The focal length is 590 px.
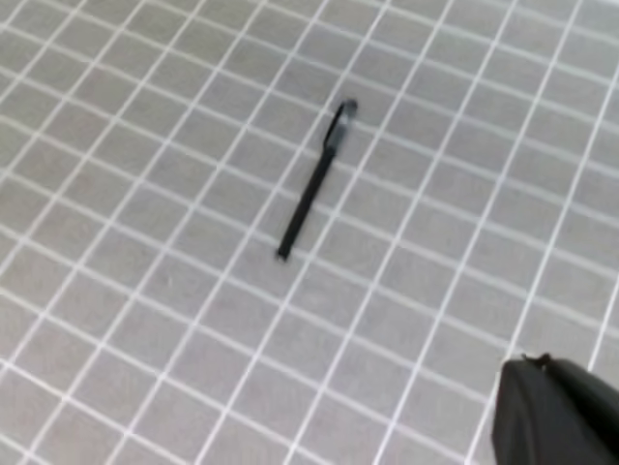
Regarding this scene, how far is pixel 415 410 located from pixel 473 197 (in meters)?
0.163

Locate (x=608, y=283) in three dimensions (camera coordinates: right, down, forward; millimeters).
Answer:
(212, 23, 407)

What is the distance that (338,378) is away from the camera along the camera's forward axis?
0.383 m

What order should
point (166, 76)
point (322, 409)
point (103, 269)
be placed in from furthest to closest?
point (166, 76)
point (103, 269)
point (322, 409)

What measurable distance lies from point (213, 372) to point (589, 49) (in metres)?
0.396

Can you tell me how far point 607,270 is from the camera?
0.411m

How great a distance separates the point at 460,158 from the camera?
450 millimetres

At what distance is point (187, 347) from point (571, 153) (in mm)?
317

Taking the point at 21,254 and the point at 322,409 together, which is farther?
the point at 21,254

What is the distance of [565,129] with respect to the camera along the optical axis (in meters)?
0.458

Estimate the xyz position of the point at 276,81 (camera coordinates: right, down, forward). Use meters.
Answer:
(-0.019, -0.137, 0.482)

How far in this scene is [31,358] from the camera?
15.61 inches

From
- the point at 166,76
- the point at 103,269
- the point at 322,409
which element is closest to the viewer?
the point at 322,409

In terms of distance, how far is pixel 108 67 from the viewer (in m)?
0.492

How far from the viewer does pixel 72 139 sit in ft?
1.525

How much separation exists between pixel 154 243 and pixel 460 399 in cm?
23.6

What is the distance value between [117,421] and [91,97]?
0.852 feet

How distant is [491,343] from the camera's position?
392 mm

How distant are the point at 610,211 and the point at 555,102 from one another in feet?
0.329

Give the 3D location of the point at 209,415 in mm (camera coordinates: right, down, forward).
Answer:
(-57, 105, 377)

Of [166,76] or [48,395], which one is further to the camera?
[166,76]

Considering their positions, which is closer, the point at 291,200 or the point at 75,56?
the point at 291,200

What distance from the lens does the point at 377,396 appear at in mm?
378
